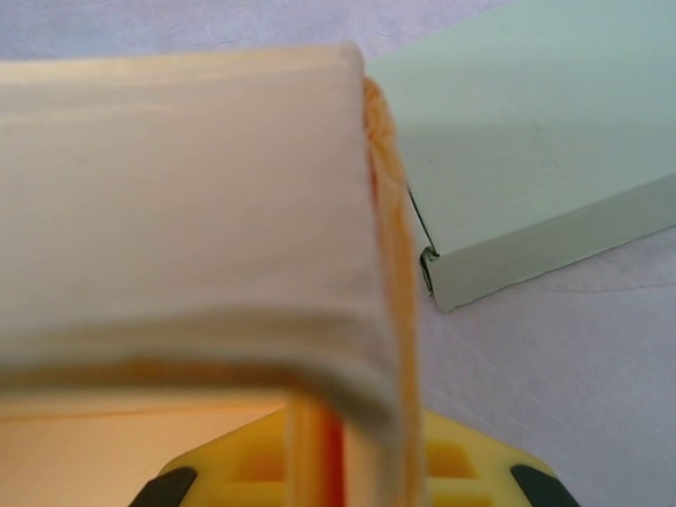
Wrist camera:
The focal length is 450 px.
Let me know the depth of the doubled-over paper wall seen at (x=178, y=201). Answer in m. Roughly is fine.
0.12
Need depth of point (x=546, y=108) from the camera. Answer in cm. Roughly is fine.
16
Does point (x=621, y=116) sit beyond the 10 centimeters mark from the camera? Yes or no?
Yes.
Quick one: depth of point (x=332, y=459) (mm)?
65
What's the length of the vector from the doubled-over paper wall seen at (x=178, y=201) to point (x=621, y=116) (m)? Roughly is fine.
0.15
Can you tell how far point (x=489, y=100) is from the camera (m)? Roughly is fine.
0.17
